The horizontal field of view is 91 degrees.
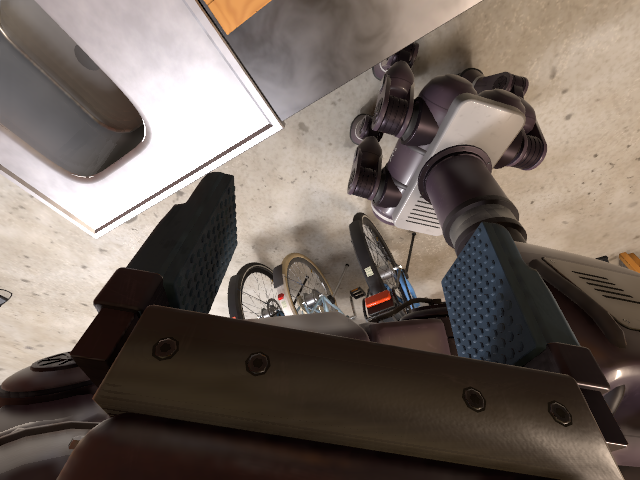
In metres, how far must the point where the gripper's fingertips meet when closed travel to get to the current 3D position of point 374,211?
0.961

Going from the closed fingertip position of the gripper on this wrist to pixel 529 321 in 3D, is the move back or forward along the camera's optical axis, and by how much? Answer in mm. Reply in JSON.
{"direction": "back", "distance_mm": 43}

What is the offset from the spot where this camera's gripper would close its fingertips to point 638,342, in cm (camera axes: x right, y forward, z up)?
(29.8, 17.3, -10.2)

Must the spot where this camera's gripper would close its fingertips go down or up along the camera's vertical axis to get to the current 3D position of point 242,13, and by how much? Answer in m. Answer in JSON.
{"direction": "up", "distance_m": 0.253}

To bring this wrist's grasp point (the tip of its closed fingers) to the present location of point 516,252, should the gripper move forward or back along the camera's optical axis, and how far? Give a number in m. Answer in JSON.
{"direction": "back", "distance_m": 0.023}

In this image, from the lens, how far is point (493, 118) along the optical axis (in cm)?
76.4

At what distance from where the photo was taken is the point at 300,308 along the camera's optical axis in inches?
63.79

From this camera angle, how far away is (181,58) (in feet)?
1.367

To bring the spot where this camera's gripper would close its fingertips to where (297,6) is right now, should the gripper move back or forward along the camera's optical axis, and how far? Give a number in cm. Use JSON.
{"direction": "forward", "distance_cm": 24.2}

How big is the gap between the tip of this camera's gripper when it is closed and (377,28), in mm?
369

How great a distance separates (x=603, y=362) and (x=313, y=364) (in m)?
0.360

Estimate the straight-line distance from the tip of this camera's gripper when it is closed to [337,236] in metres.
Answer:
1.735

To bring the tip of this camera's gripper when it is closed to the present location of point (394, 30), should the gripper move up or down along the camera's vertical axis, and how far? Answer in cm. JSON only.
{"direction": "up", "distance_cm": 25.8}

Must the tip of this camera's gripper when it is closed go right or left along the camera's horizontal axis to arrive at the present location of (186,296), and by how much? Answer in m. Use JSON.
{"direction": "left", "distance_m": 0.050}

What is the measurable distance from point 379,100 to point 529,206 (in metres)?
1.290

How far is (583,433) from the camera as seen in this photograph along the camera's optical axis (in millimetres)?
60

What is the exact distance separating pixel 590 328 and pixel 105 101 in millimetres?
833

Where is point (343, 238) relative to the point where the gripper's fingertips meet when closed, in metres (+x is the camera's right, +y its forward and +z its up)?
(0.129, 1.743, 0.006)

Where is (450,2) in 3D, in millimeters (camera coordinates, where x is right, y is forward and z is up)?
(154, 368, 280)

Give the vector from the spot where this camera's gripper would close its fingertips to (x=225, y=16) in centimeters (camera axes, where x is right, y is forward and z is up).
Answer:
(-12.0, 22.3, 25.1)
